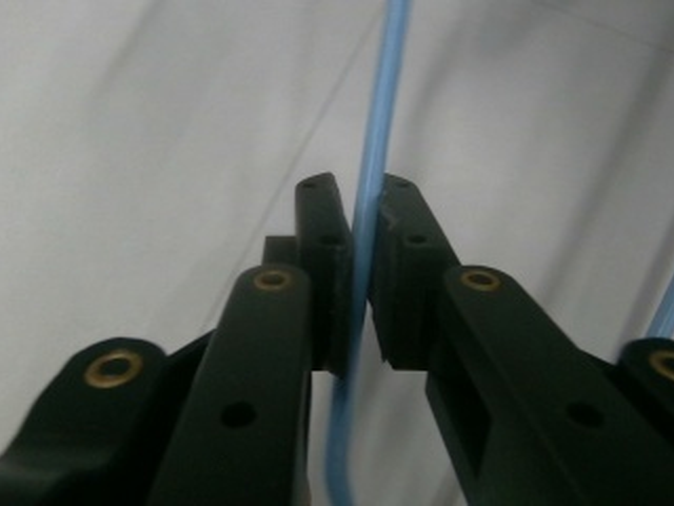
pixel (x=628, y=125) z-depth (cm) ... 14.4
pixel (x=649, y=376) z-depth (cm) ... 6.3
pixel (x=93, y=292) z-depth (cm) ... 12.8
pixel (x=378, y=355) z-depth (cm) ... 12.4
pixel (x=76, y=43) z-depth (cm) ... 14.8
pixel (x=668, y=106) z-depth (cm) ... 14.6
